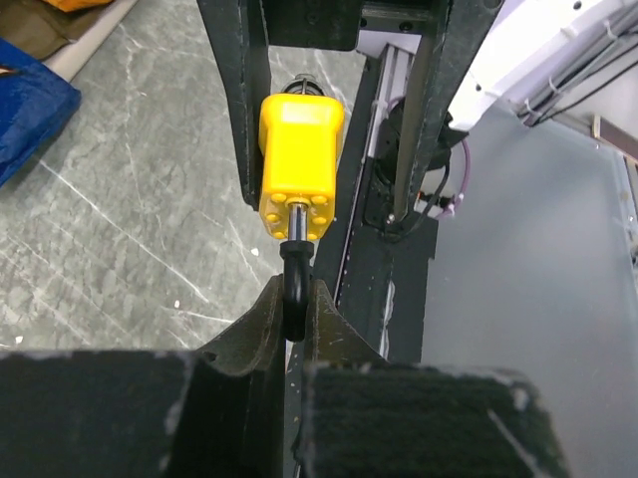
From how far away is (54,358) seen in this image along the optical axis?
0.035 m

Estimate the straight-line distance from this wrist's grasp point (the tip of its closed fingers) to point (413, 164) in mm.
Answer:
62

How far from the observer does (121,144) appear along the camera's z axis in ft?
1.553

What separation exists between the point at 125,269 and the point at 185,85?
27.8 centimetres

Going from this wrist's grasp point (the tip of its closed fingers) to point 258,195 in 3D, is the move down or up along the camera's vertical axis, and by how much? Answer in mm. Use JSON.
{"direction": "up", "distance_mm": 36}

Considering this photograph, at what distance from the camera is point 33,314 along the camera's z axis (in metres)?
0.373

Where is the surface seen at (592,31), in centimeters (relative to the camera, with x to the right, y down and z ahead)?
(43.0, -32.9, 60.5)

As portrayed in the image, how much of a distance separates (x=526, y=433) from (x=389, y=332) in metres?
0.456

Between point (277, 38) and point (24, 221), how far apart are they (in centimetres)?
37.7

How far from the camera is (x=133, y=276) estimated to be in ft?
1.360

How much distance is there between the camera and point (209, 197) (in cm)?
47.9

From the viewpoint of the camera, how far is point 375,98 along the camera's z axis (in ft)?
2.118

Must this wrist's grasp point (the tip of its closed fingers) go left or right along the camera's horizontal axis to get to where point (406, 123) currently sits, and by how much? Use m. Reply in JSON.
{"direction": "right", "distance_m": 0.041}

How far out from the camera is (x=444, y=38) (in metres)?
0.120

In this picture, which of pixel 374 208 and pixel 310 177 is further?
pixel 374 208

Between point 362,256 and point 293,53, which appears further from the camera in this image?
point 293,53

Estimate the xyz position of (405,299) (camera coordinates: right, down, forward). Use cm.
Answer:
(11.1, 7.4, 49.7)

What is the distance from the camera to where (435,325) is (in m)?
0.495

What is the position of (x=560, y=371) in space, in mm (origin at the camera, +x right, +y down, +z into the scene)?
(330, 177, 524)

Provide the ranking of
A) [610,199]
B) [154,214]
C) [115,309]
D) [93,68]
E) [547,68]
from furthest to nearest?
[610,199]
[547,68]
[93,68]
[154,214]
[115,309]

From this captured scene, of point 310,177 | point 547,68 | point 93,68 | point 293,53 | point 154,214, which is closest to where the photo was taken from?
point 310,177

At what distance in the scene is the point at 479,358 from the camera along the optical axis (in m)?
0.494

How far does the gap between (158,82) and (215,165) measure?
0.494ft

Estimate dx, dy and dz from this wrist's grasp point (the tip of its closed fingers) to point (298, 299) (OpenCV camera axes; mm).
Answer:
(0, -1, -34)

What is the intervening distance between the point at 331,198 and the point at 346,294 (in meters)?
0.367

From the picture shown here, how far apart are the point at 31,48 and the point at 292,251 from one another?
1.657 feet

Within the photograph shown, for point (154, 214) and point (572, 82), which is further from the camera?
point (572, 82)
